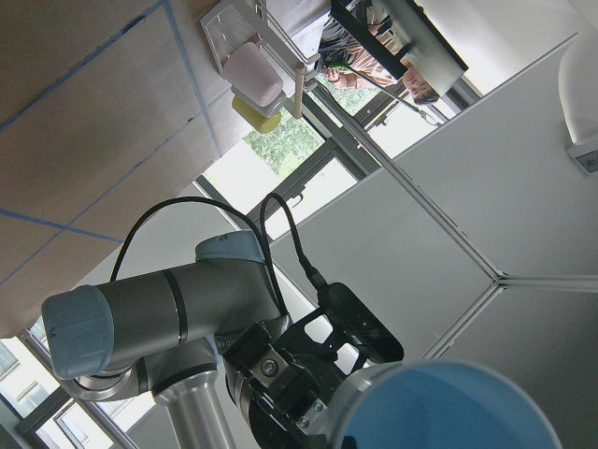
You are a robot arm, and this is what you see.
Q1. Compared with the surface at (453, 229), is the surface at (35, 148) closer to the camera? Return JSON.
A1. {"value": true}

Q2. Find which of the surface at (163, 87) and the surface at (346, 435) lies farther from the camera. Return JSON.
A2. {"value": "surface at (163, 87)"}

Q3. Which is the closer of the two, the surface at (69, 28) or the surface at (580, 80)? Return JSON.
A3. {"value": "surface at (69, 28)"}

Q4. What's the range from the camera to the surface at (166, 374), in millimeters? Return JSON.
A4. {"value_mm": 631}

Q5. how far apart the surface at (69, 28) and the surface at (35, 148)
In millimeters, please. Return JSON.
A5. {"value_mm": 212}

